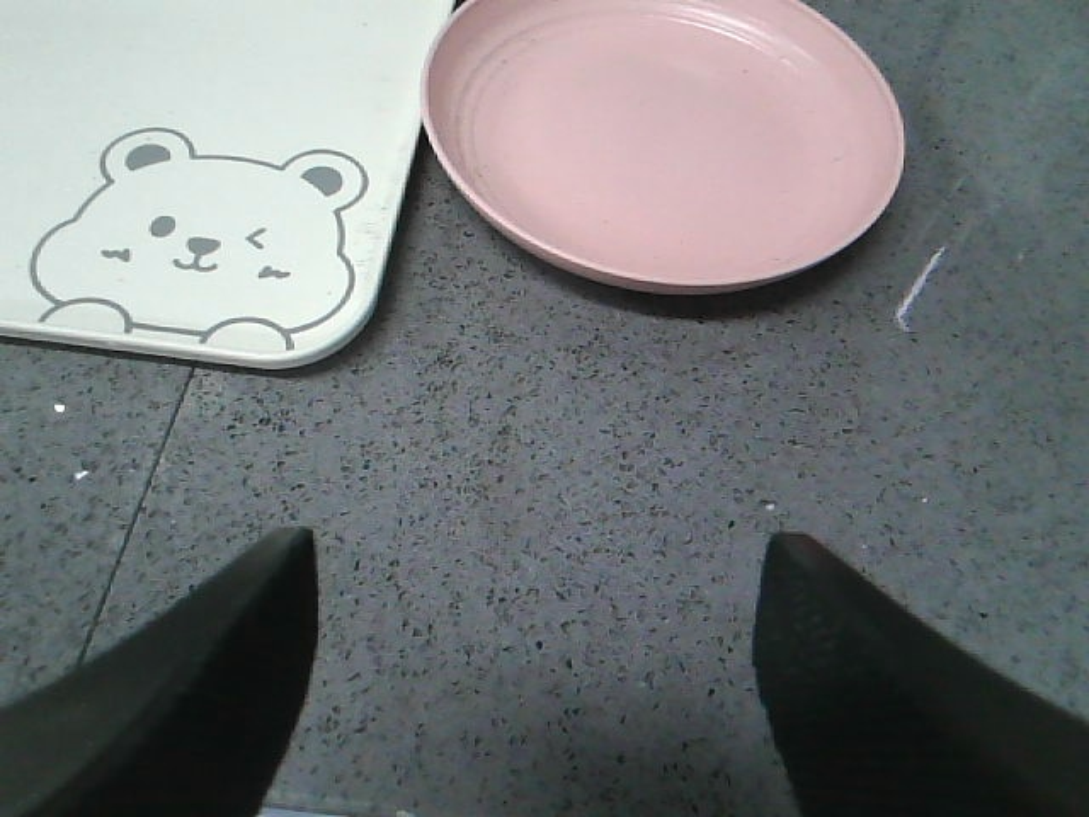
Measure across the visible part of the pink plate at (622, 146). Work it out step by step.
Actual span ≈ 18.7 cm
Edges: (434, 146), (902, 146)
Span in the image = 902 − 434 = 468 px
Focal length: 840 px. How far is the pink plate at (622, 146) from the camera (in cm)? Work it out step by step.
Depth = focal length × actual span / span in the image = 840 × 18.7 / 468 = 33.6 cm
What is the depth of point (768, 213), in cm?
34.5
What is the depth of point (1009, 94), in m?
0.414
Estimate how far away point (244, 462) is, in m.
0.277
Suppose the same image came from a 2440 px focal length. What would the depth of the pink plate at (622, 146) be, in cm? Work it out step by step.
Depth = focal length × actual span / span in the image = 2440 × 18.7 / 468 = 97.5 cm
